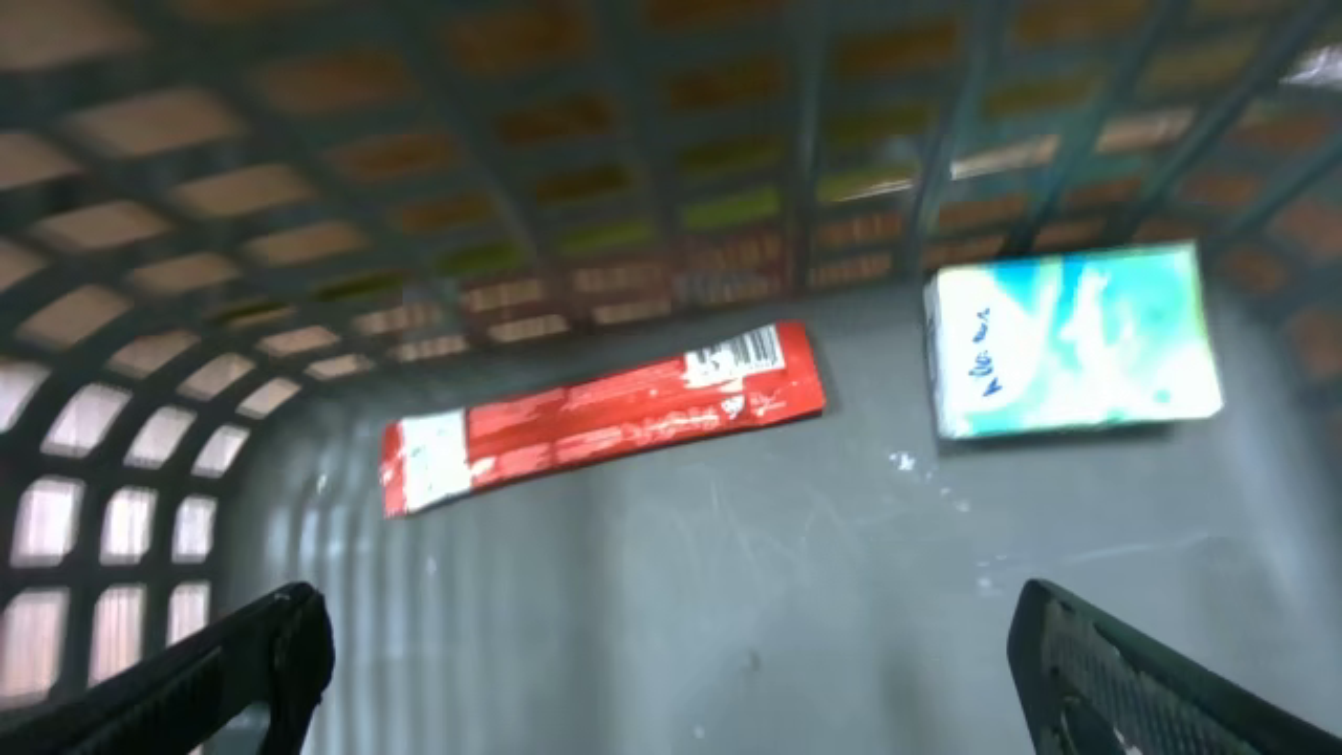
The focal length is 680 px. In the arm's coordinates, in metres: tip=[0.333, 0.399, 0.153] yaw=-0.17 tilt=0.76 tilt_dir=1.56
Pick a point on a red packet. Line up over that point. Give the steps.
Red packet: at (739, 386)
Where the gripper would land: (730, 602)
Error right in the image ≈ 0.005 m
Error up in the image ≈ 0.071 m
Image right, in the arm's axes = (cos(yaw), sin(yaw)) = (cos(-0.17), sin(-0.17)) = (0.986, -0.169)
Image up, in the arm's axes = (-sin(yaw), cos(yaw)) = (0.169, 0.986)
Move = error right × image right + error up × image up = 0.005 × (0.986, -0.169) + 0.071 × (0.169, 0.986) = (0.017, 0.069) m
New position = tip + move = (0.333, 0.399) + (0.017, 0.069) = (0.350, 0.468) m
Length of the move = √(0.017² + 0.069²) = 0.071 m
Already lined up (within 0.02 m)? 0.071 ≥ 0.02, so no
